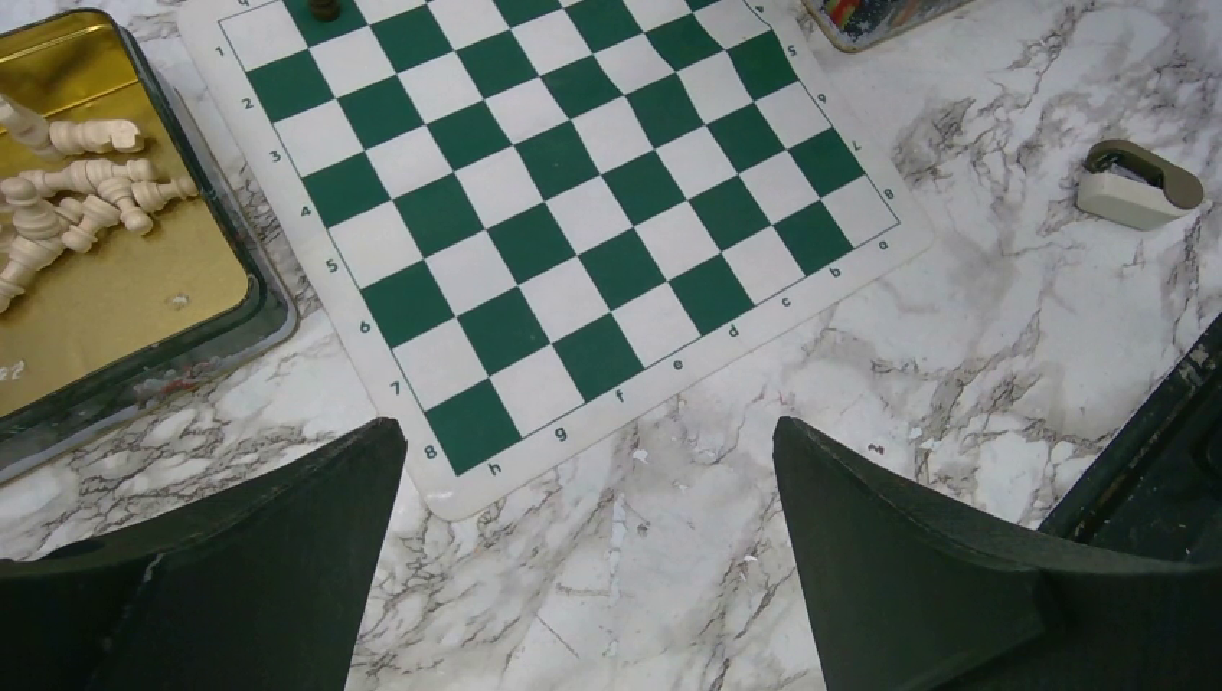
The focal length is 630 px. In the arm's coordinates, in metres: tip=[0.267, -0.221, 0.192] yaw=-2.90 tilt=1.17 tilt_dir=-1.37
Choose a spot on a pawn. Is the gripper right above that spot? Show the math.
Pawn: at (116, 186)
Where the gripper would land: (560, 491)
Gap right in the image ≈ -0.226 m
Gap up in the image ≈ 0.144 m
Image right, in the arm's axes = (cos(yaw), sin(yaw)) = (cos(-2.90), sin(-2.90)) = (-0.971, -0.239)
Image up, in the arm's axes = (-sin(yaw), cos(yaw)) = (0.239, -0.971)
Move = gap right × image right + gap up × image up = -0.226 × (-0.971, -0.239) + 0.144 × (0.239, -0.971) = (0.254, -0.086) m
Target = tip + move = (0.267, -0.221) + (0.254, -0.086) = (0.521, -0.307) m
Length of the move = √(0.254² + (-0.086)²) = 0.268 m
Lined up (within 0.02 m)? 0.268 ≥ 0.02, so no
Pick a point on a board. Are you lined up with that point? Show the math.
Board: at (582, 190)
Where the gripper would land: (560, 491)
Gap right in the image ≈ 0.008 m
Gap up in the image ≈ 0.168 m
Image right, in the arm's axes = (cos(yaw), sin(yaw)) = (cos(-2.90), sin(-2.90)) = (-0.971, -0.239)
Image up, in the arm's axes = (-sin(yaw), cos(yaw)) = (0.239, -0.971)
Move = gap right × image right + gap up × image up = 0.008 × (-0.971, -0.239) + 0.168 × (0.239, -0.971) = (0.032, -0.165) m
Target = tip + move = (0.267, -0.221) + (0.032, -0.165) = (0.299, -0.386) m
Length of the move = √(0.032² + (-0.165)²) = 0.168 m
Lined up (within 0.02 m)? 0.168 ≥ 0.02, so no
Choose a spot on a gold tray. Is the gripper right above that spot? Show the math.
Gold tray: at (128, 294)
Where the gripper would land: (560, 491)
Gap right in the image ≈ -0.219 m
Gap up in the image ≈ 0.094 m
Image right, in the arm's axes = (cos(yaw), sin(yaw)) = (cos(-2.90), sin(-2.90)) = (-0.971, -0.239)
Image up, in the arm's axes = (-sin(yaw), cos(yaw)) = (0.239, -0.971)
Move = gap right × image right + gap up × image up = -0.219 × (-0.971, -0.239) + 0.094 × (0.239, -0.971) = (0.235, -0.039) m
Target = tip + move = (0.267, -0.221) + (0.235, -0.039) = (0.502, -0.260) m
Length of the move = √(0.235² + (-0.039)²) = 0.238 m
Lined up (within 0.02 m)? 0.238 ≥ 0.02, so no
